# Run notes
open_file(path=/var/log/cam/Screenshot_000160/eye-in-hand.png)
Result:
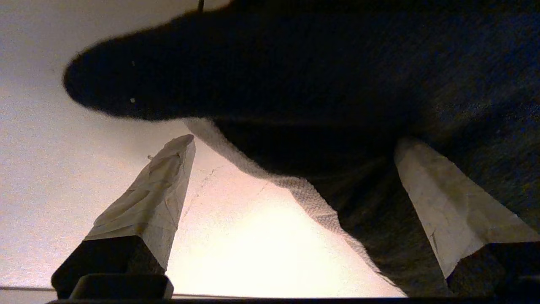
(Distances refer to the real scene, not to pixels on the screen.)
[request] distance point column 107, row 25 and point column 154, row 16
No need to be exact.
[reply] 1 inch.
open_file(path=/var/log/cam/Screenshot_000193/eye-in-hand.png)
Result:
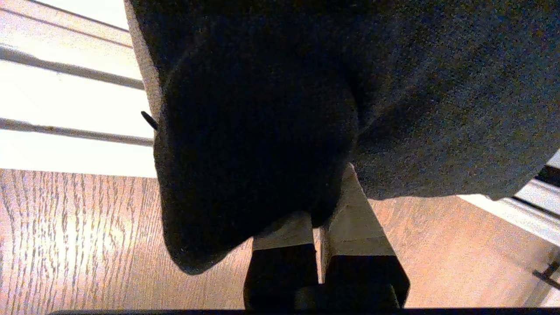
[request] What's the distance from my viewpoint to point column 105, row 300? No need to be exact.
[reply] 13 inches.
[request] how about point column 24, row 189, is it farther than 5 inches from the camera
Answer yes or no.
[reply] Yes.
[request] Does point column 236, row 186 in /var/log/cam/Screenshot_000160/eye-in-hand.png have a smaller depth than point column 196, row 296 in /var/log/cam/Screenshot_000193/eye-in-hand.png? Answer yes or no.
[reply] Yes.
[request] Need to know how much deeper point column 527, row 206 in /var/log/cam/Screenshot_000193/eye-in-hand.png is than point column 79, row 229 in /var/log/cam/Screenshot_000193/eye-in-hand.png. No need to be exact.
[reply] 3 inches.
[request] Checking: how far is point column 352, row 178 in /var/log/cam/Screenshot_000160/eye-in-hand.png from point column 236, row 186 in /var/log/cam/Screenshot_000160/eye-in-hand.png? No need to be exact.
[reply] 3 inches.
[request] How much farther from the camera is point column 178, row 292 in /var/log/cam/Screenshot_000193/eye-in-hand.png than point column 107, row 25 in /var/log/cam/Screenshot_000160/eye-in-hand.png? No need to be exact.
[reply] 10 inches.
